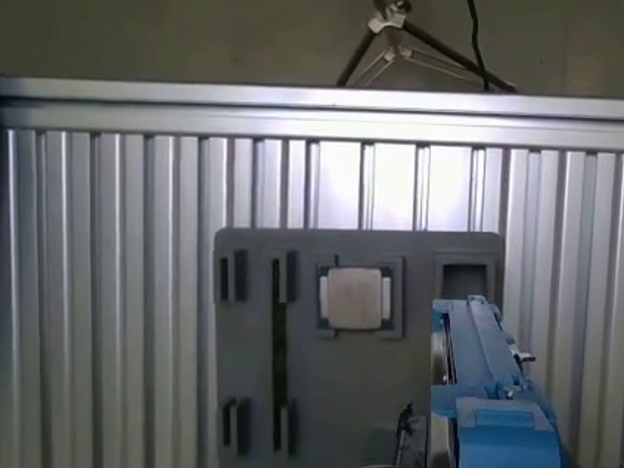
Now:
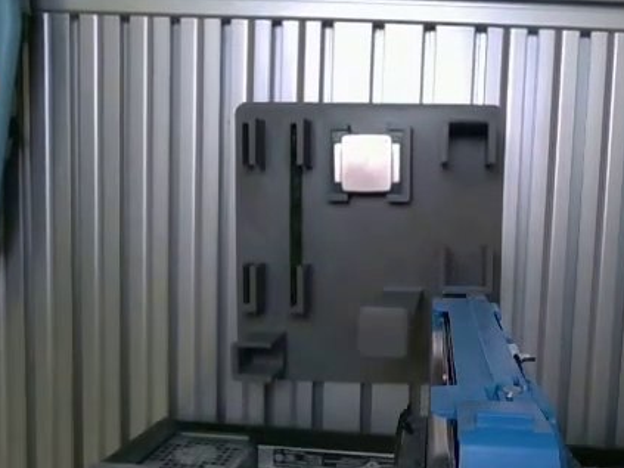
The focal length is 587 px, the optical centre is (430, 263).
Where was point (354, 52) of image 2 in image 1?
[342, 172]
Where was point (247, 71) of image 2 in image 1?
[226, 193]
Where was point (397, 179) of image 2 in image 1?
[388, 315]
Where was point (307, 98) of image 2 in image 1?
[291, 223]
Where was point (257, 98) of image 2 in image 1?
[237, 222]
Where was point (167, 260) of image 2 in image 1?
[143, 394]
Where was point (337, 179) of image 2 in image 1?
[323, 314]
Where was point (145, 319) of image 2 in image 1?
[120, 456]
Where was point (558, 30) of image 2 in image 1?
[562, 150]
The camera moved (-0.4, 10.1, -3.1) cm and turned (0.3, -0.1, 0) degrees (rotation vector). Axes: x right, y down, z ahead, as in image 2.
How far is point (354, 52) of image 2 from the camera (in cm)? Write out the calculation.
Match in image 1: (342, 172)
Lens distortion: small
With the camera's turn undone = (342, 172) rotated by (-0.3, 0.1, 0) degrees = (343, 175)
Parallax in y = 175 - 52 = 123 px
Pixels from centre = 175 - 263 = -88 px
Depth = (focal length * move down - pixels from centre * move ahead) / parallax = (587 * 10.1 - (-88) * (-3.1)) / 123 = (5928.7 - 272.8) / 123 = 5655.9 / 123 = 46.0 cm
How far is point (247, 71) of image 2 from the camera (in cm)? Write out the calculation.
Match in image 1: (226, 193)
Lens distortion: small
With the camera's turn undone = (226, 193) rotated by (-0.3, 0.1, 0) degrees = (227, 196)
Parallax in y = 196 - 71 = 125 px
Pixels from centre = 196 - 263 = -67 px
Depth = (focal length * move down - pixels from centre * move ahead) / parallax = (587 * 10.1 - (-67) * (-3.1)) / 125 = (5928.7 - 207.7) / 125 = 5721 / 125 = 45.8 cm
